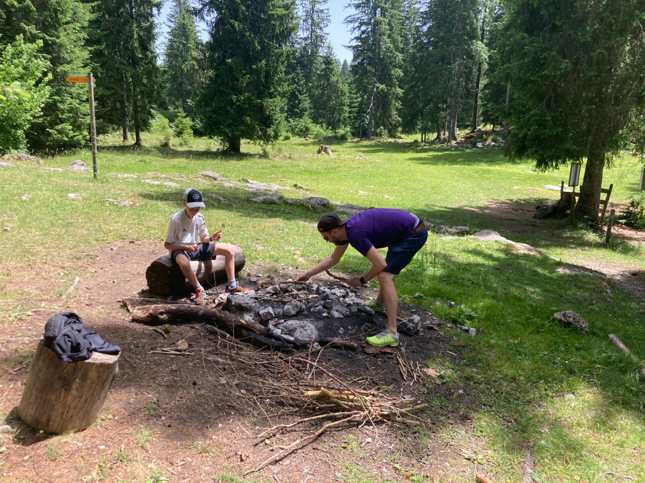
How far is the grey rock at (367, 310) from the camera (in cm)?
534.8
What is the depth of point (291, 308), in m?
5.094
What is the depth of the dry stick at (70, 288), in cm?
526.6
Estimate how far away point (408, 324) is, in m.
5.119
